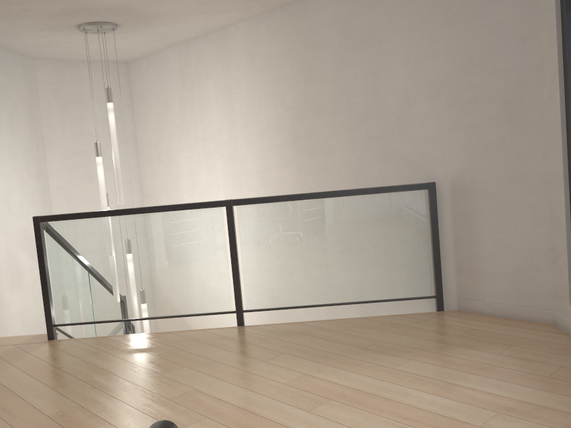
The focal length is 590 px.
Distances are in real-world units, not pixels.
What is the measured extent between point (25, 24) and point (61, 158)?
2154mm

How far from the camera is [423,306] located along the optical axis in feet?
15.9

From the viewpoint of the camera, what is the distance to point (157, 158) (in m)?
7.56

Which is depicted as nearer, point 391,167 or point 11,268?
point 391,167

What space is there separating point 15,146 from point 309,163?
323cm

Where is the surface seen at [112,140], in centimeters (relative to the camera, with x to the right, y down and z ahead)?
(-165, -70, 565)

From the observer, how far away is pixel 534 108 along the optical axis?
3981mm

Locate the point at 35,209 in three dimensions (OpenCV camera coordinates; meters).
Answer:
(-2.84, -0.05, 6.72)

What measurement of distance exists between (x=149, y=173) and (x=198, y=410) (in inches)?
197

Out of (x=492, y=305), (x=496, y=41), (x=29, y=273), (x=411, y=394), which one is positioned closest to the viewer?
(x=411, y=394)

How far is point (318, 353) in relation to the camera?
3.91 meters

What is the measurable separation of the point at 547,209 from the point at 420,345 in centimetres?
126

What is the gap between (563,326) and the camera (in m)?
3.92

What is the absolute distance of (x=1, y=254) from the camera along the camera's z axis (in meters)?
5.89

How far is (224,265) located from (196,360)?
90 centimetres

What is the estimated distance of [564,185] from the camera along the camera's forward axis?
12.3 feet

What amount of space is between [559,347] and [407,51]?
95.1 inches

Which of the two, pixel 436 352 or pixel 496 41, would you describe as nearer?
pixel 436 352

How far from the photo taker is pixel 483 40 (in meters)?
4.18

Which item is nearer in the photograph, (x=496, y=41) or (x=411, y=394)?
(x=411, y=394)

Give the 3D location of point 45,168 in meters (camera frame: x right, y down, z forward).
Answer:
(-2.86, -0.54, 7.04)

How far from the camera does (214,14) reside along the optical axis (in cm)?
564

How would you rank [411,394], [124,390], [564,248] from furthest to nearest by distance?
[564,248] → [124,390] → [411,394]
